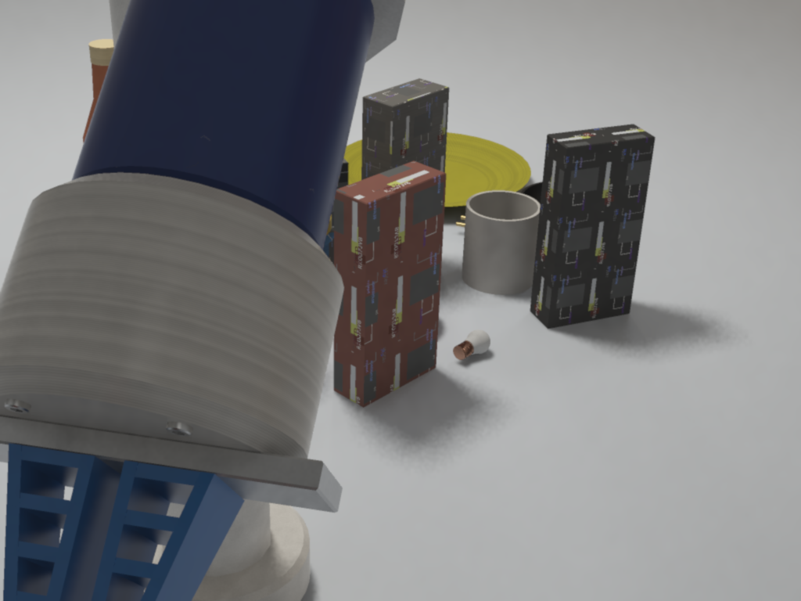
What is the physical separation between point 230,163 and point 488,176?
3.905 ft

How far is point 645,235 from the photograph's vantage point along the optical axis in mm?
1285

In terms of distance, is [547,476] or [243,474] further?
[547,476]

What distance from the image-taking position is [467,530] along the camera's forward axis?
0.83 meters

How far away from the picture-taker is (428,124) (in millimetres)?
1105

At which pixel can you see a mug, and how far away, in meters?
(500, 242), 1.122 meters

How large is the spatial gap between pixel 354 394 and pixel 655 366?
281 millimetres

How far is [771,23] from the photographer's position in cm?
212.0

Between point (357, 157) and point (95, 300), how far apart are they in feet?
4.01

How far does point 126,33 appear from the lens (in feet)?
0.84

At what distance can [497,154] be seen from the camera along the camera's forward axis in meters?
1.44

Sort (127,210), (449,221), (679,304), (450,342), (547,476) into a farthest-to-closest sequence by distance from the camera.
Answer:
(449,221), (679,304), (450,342), (547,476), (127,210)

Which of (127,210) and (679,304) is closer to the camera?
(127,210)

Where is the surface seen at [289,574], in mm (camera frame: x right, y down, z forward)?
(-72, 177, 736)

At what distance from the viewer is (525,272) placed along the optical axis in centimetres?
114.7

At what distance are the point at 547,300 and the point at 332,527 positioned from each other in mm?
357

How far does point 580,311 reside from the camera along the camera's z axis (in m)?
1.10

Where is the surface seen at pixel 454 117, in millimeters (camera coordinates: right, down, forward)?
(76, -259, 1610)
